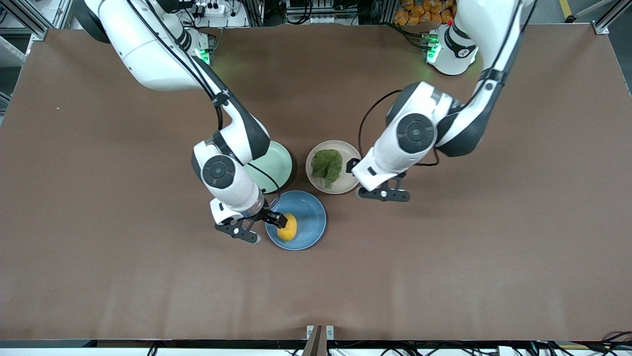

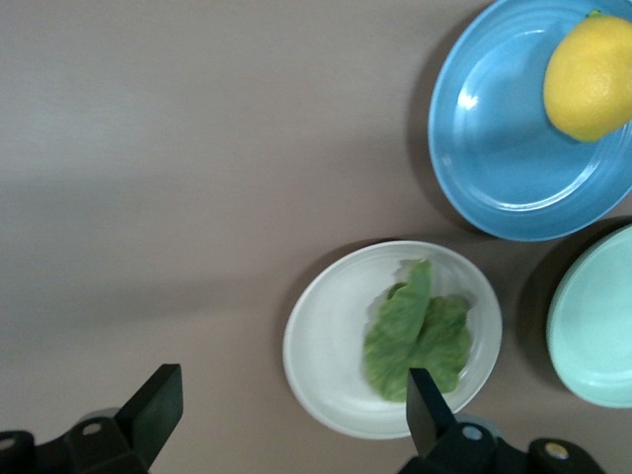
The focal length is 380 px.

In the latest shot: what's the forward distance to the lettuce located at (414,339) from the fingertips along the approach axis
17.4 centimeters.
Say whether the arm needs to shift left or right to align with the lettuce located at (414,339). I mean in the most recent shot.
Right.
